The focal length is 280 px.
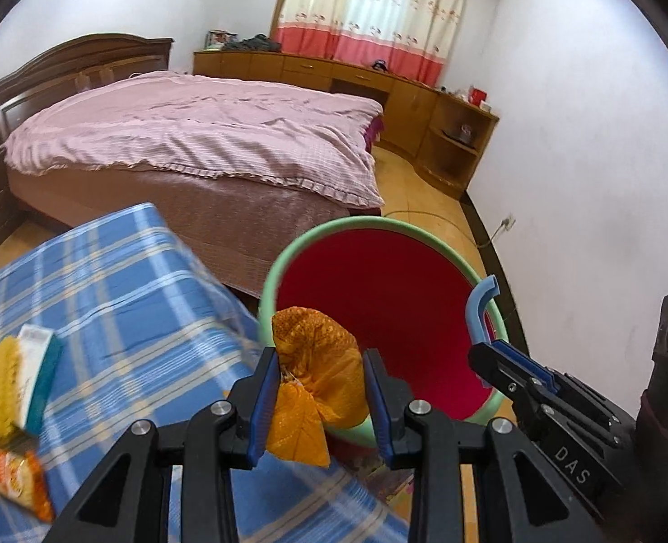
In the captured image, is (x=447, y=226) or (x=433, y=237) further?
(x=447, y=226)

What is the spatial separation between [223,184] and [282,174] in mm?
144

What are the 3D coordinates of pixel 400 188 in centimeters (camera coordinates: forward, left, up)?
(196.7, -49.9, 62.2)

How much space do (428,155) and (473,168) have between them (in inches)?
18.21

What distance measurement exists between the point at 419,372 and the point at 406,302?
103 millimetres

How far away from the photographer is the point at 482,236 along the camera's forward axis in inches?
62.95

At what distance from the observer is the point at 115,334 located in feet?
0.557

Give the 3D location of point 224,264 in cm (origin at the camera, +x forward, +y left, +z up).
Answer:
(70.1, 29.2, 2.1)

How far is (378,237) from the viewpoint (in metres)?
0.320

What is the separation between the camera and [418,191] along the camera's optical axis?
6.615 feet

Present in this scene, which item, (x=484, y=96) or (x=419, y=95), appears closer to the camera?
(x=484, y=96)

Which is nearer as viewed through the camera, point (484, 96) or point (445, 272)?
point (445, 272)

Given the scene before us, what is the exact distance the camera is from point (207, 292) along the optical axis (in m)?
0.248

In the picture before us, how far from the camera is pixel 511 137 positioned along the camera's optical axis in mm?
1383

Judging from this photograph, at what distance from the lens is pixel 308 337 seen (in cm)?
11.3

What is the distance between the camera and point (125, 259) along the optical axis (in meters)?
0.227
